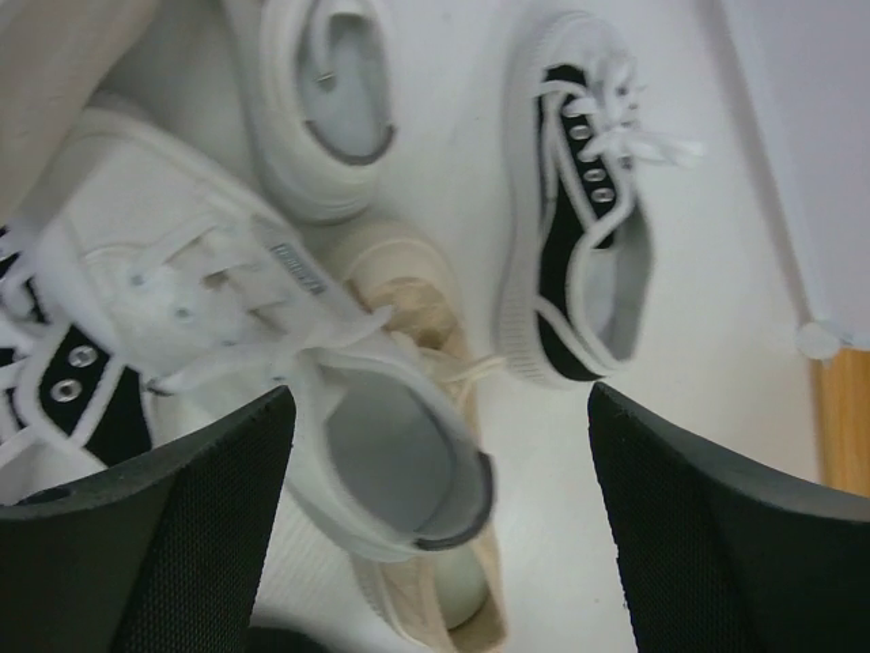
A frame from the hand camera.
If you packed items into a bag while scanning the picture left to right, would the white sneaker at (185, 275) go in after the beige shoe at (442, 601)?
no
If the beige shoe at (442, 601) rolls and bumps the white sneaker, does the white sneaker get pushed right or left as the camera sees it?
left
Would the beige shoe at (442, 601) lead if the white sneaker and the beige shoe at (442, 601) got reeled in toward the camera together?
no
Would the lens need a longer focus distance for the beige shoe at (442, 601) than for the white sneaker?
yes
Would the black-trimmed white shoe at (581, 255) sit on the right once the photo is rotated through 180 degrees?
no
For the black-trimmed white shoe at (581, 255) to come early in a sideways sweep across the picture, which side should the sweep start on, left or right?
right
